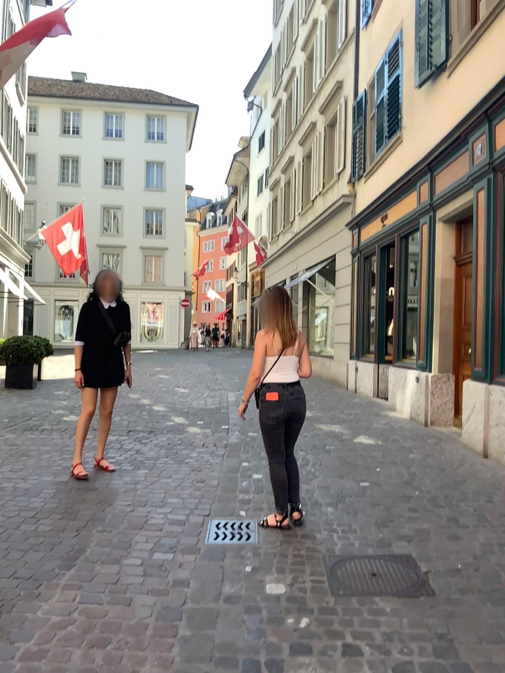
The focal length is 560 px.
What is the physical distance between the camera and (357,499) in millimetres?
4152

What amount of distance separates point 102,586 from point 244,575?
2.34ft

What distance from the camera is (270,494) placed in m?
4.12

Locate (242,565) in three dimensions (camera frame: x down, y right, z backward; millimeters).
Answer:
(1251, -63, -3045)

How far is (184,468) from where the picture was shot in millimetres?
4910

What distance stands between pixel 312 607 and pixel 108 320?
298 cm

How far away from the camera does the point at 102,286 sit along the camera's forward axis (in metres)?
4.83

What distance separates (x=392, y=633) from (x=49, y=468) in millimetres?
3249

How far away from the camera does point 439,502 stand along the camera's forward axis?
408 centimetres

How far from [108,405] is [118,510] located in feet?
3.99

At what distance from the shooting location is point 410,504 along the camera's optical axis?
4.03 m

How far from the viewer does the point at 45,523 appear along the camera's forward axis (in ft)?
11.5

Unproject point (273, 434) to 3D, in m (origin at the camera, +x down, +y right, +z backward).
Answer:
(0.64, 0.13, -3.64)

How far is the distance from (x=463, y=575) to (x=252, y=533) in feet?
4.06

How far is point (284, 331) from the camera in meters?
3.60

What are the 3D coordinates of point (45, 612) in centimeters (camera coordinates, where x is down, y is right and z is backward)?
(122, -92, -247)

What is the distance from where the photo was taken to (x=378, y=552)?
10.7 ft
